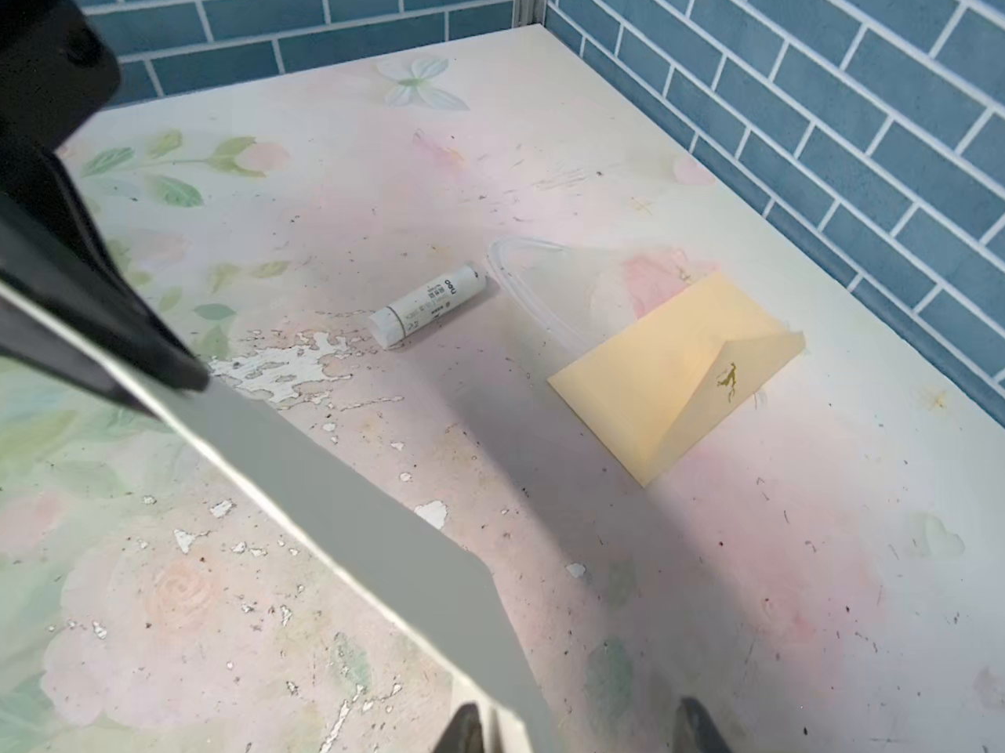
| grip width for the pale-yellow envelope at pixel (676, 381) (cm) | 10.8 |
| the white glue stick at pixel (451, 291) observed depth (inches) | 16.5 |
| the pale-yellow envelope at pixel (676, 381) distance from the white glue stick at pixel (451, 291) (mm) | 196 |
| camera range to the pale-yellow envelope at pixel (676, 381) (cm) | 44.4 |
